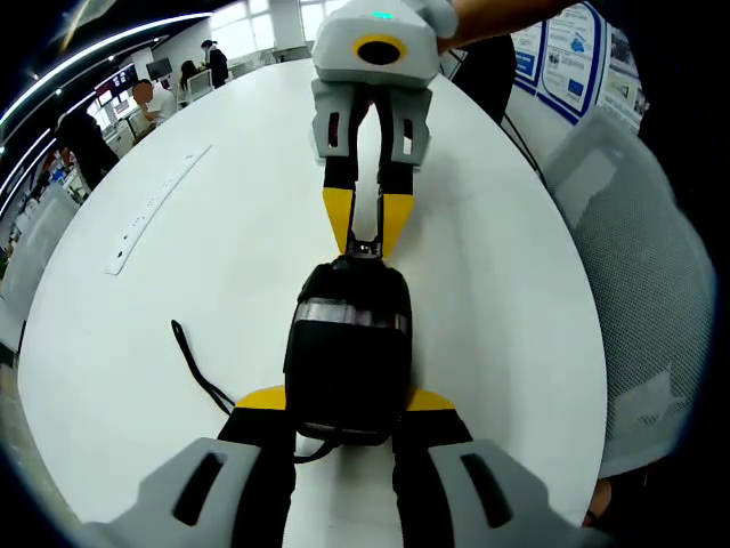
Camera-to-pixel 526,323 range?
160 millimetres.
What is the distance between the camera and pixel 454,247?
202 millimetres.
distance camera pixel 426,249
200 millimetres.
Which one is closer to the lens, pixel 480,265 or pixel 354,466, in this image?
Pixel 354,466.
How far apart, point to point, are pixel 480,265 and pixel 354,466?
185 millimetres.
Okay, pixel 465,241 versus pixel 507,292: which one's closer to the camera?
Pixel 507,292.
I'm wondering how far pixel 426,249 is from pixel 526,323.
110 millimetres.
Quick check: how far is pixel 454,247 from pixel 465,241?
15 millimetres.
